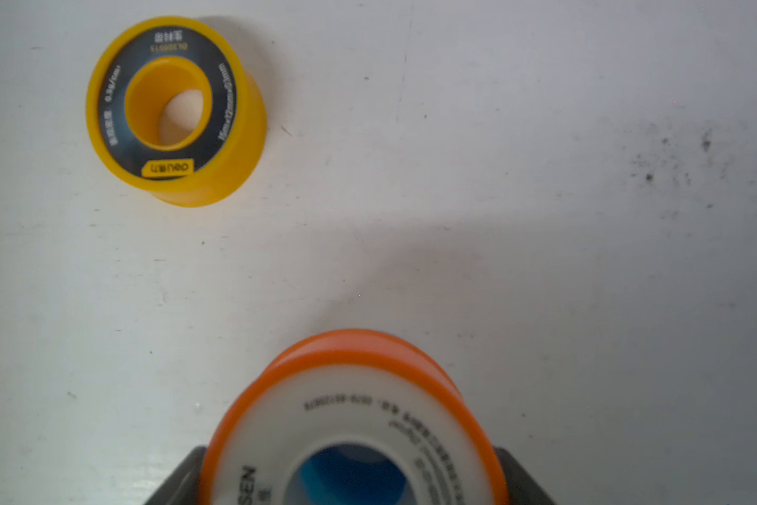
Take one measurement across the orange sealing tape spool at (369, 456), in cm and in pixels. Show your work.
Physical span: about 5.9 cm
Edges: (205, 456), (497, 456)
Apparent span = 497 - 205 = 292 px
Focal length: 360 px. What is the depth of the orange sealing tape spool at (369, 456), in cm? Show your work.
Distance from the camera = focal length * physical span / apparent span = 360 * 5.9 / 292 = 7.3 cm
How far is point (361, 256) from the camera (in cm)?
12.8
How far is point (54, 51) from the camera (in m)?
0.14
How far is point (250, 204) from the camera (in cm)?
13.2
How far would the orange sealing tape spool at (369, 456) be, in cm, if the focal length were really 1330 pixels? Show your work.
Distance from the camera = focal length * physical span / apparent span = 1330 * 5.9 / 292 = 26.9 cm
